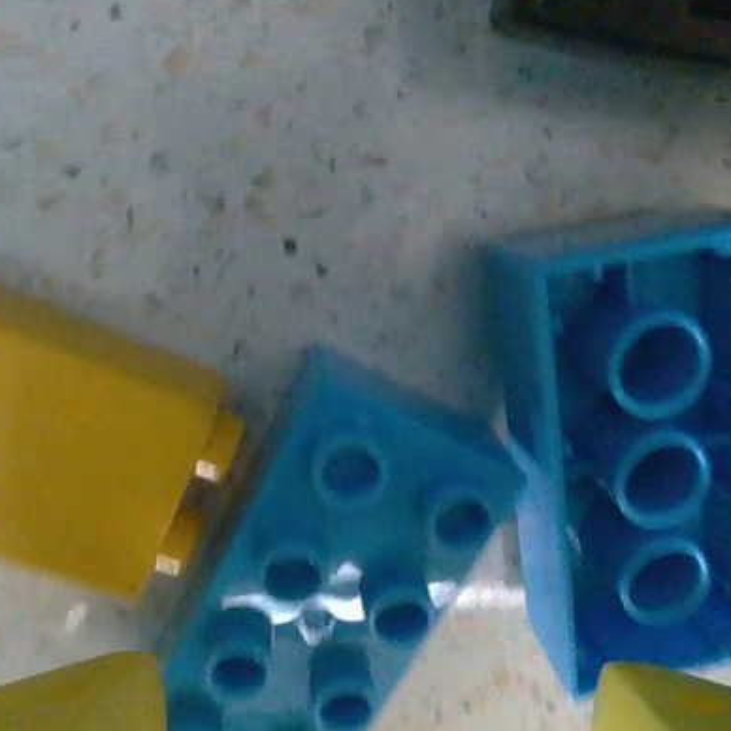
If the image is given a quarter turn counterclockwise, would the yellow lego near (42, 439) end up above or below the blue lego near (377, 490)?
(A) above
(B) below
B

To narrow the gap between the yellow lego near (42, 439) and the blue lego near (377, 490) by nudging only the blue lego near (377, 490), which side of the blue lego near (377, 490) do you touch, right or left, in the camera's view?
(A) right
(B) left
A

